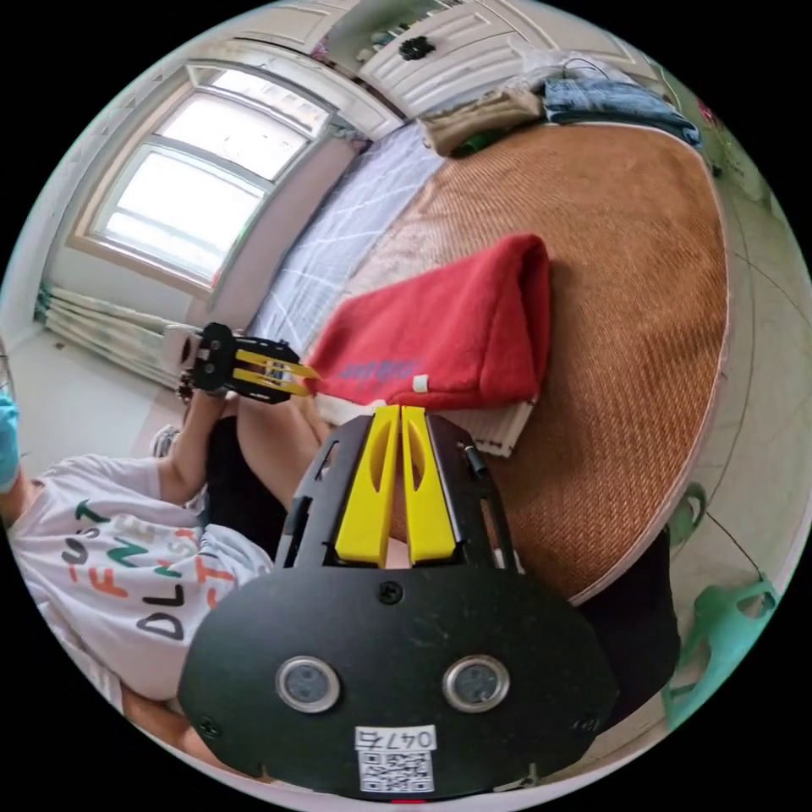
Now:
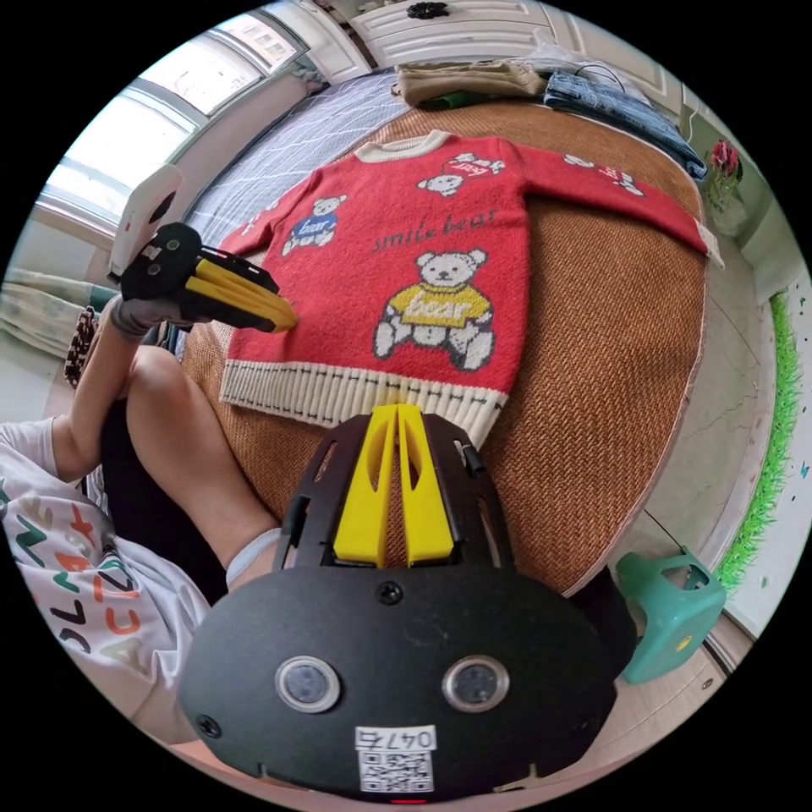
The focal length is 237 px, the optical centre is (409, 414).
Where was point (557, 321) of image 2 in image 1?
[577, 326]
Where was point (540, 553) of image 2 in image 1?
[571, 534]
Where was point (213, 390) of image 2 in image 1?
[311, 409]
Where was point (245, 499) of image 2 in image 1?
hidden
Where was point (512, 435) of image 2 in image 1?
[542, 424]
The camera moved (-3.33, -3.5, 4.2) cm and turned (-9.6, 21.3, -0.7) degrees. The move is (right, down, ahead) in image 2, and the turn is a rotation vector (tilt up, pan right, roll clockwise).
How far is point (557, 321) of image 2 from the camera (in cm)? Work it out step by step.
In image 1: (577, 326)
Lens distortion: too large to triangulate
Depth ≈ 14.7 cm
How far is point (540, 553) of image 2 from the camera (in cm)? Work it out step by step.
In image 1: (571, 534)
Lens distortion: too large to triangulate
Depth ≈ 12.9 cm
